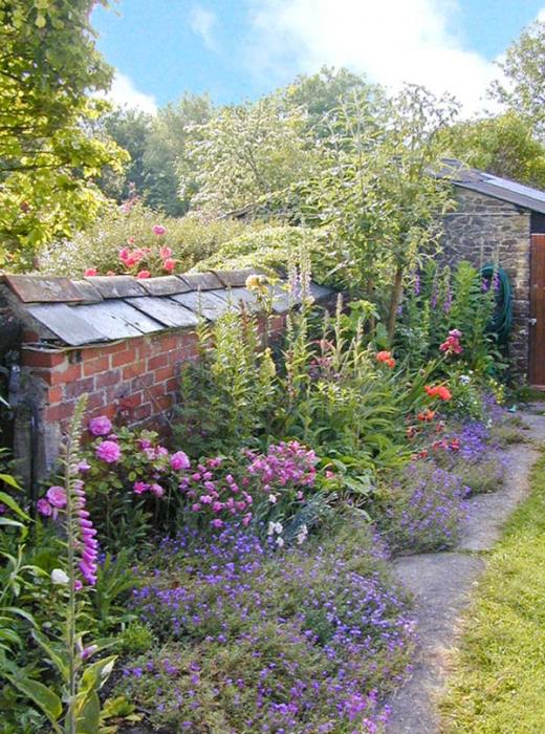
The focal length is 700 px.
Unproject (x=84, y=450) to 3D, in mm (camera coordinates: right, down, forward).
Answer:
(-800, 354, 2992)

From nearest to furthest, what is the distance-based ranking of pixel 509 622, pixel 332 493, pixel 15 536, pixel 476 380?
pixel 15 536, pixel 509 622, pixel 332 493, pixel 476 380

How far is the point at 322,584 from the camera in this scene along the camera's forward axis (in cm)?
300

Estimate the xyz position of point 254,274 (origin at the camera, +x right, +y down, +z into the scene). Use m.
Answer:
(-0.14, -0.73, 5.52)

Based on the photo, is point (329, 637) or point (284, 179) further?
point (284, 179)

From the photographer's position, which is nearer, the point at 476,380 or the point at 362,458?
the point at 362,458

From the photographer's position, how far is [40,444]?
2.80 metres

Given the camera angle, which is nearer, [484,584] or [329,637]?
[329,637]

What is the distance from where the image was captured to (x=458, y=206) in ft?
30.3

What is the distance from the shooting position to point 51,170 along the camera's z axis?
6.40 meters

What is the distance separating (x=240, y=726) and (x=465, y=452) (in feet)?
12.0

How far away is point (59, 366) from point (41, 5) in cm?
312

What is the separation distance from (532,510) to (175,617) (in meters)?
3.02

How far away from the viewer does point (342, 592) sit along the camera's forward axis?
3.02m

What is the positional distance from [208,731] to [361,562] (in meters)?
1.35

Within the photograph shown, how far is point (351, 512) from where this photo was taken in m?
3.88

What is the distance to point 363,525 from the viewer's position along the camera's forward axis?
3758mm

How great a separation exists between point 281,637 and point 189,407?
1.45 meters

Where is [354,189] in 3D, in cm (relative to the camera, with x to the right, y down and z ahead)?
(73, -158, 626)

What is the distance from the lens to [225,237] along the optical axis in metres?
8.45

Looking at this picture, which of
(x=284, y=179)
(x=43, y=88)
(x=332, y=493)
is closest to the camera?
(x=332, y=493)

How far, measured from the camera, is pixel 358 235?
6215 mm

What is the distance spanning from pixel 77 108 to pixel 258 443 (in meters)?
3.78
